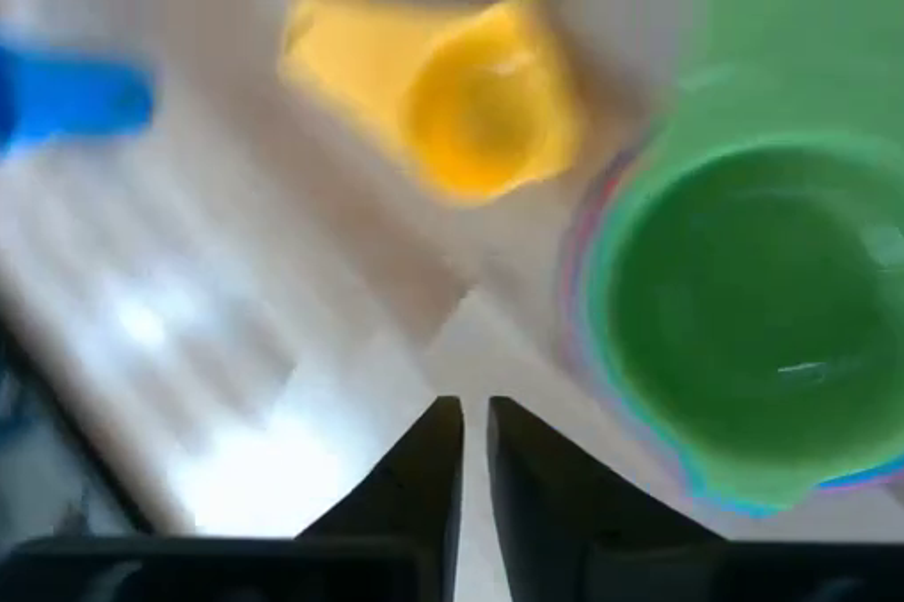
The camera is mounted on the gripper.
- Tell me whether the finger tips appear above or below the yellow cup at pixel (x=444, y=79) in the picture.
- Below
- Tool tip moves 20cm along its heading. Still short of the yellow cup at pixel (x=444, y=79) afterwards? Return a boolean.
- False
